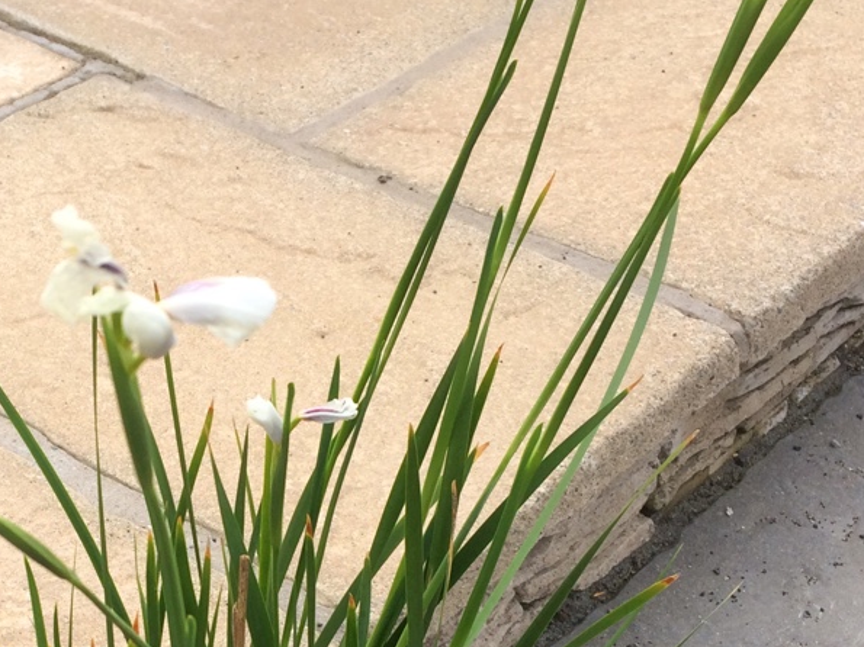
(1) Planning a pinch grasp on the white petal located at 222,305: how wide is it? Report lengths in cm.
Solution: Close to 2.2 cm.
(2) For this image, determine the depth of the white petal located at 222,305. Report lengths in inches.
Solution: 39.2 in.
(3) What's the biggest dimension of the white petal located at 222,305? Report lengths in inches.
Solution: It's 1.7 in long.
